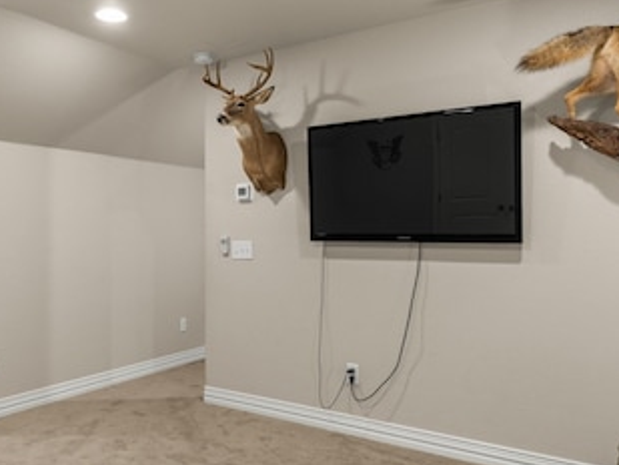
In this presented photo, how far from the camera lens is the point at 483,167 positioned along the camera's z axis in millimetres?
3334

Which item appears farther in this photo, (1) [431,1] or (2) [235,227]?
(2) [235,227]

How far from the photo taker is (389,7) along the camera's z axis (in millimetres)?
3381

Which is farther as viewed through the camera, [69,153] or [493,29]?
[69,153]

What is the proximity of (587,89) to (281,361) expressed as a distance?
93.2 inches

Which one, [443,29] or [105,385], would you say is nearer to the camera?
[443,29]

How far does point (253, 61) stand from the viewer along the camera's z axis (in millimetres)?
4138

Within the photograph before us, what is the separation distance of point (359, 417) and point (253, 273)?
3.80 feet

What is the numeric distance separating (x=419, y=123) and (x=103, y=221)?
2724 millimetres

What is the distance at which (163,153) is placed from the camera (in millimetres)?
5277

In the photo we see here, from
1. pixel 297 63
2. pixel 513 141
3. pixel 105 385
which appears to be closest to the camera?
pixel 513 141

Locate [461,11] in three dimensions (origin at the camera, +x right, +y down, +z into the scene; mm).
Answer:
(812, -1213, 3444)

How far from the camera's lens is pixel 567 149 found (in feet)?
10.6

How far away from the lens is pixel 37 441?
346 centimetres

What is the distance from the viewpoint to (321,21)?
3.55 meters

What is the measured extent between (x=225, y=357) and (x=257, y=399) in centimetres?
38

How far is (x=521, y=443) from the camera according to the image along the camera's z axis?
3.34 m

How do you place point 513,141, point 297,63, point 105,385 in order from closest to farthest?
point 513,141 → point 297,63 → point 105,385

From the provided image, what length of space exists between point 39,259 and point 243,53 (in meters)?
2.11

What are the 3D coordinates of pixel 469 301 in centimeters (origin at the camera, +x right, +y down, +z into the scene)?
(86, 38, 347)

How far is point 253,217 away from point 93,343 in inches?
69.8

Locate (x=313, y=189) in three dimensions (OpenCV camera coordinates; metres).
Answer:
(0.01, -0.27, 3.83)

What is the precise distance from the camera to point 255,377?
4155 mm
